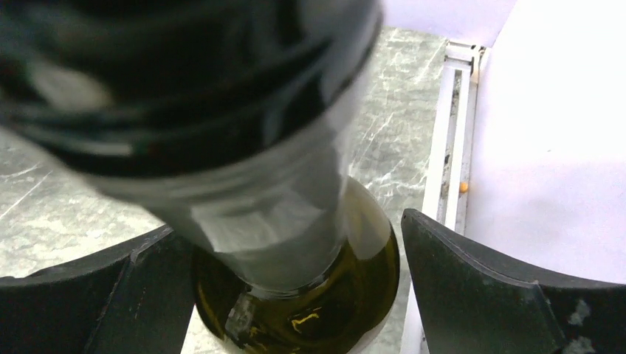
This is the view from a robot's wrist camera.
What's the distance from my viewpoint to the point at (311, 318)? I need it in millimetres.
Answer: Around 116 mm.
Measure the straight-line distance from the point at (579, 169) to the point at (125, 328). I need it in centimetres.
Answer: It's about 23.5 cm.
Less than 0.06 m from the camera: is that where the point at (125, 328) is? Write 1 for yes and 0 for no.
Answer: 0
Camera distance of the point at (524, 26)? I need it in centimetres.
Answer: Somewhere near 32.0 cm.
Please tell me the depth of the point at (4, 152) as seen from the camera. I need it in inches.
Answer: Depth: 13.7 in.
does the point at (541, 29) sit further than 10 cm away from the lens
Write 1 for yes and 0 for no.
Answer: 1
